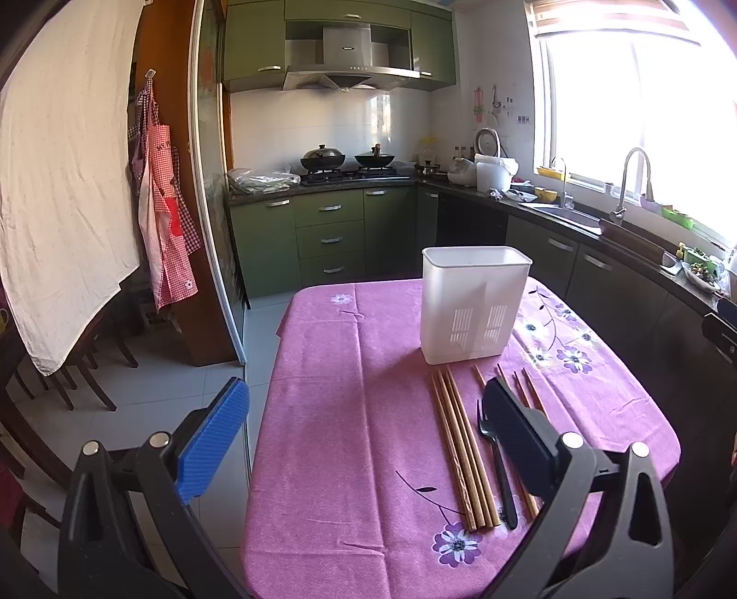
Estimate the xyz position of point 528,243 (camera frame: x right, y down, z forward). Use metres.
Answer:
(0.707, -0.254, 1.063)

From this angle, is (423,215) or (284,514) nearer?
(284,514)

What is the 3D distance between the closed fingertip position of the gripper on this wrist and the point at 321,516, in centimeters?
19.5

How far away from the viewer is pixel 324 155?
1728mm

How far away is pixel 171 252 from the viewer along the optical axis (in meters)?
0.953

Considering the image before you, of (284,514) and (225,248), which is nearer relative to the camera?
(284,514)

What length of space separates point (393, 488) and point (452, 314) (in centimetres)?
22.0

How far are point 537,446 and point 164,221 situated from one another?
125.5cm

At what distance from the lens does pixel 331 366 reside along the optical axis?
0.405 meters

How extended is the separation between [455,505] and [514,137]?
205.1 centimetres

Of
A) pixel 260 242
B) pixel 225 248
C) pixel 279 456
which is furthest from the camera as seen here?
pixel 260 242

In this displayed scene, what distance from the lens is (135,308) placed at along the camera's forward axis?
1572 mm

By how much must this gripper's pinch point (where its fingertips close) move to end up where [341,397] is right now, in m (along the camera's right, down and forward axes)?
(-0.031, 0.089, 0.222)

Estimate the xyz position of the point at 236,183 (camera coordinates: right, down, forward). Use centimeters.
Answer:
(-81.1, -74.7, 154.3)

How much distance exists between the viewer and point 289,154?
6.369 feet

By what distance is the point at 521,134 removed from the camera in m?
1.427

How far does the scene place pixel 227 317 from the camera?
1265 millimetres

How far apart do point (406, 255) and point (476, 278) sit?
185.0 centimetres

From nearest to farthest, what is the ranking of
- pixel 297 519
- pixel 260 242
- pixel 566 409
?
pixel 297 519, pixel 566 409, pixel 260 242

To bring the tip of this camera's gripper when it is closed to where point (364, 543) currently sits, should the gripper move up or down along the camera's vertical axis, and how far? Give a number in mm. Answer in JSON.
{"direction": "down", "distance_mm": 184}

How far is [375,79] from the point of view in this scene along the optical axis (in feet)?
5.352

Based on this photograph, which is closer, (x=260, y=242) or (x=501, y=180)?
(x=501, y=180)

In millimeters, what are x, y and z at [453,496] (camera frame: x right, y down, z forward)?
(88, 195, 225)

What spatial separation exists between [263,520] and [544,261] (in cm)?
122.2

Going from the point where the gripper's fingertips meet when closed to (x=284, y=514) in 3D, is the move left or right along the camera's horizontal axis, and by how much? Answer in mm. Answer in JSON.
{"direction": "left", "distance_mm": 79}

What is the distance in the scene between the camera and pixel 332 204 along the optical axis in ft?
5.775

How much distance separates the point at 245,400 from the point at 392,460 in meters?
0.223
